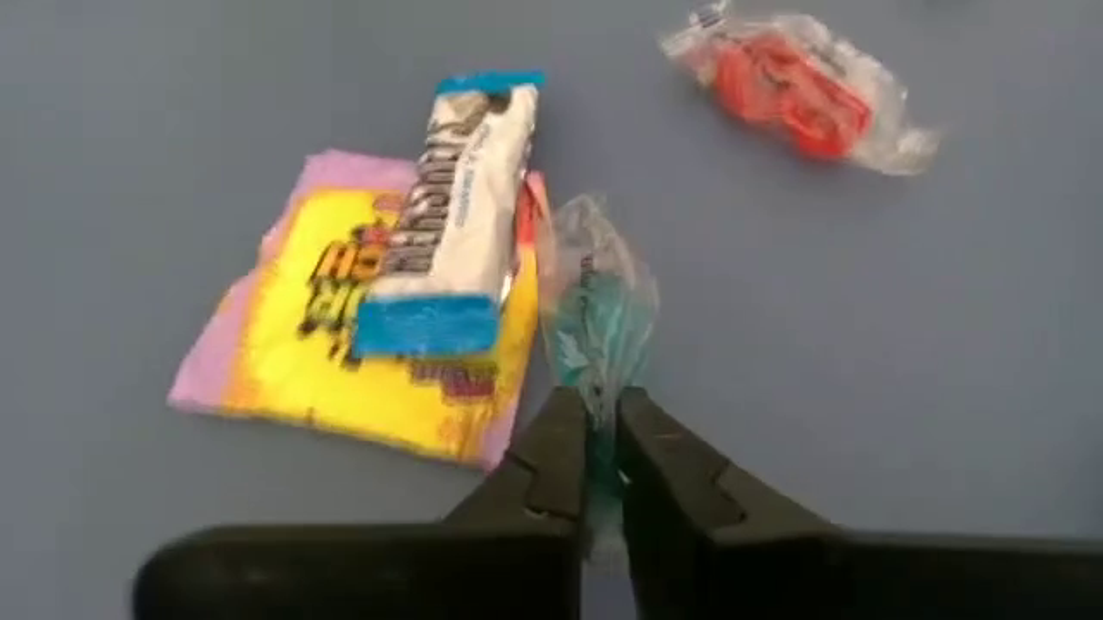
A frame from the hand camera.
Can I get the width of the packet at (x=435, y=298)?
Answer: 2.8 cm
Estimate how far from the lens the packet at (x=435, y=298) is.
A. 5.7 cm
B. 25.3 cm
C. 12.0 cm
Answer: C.
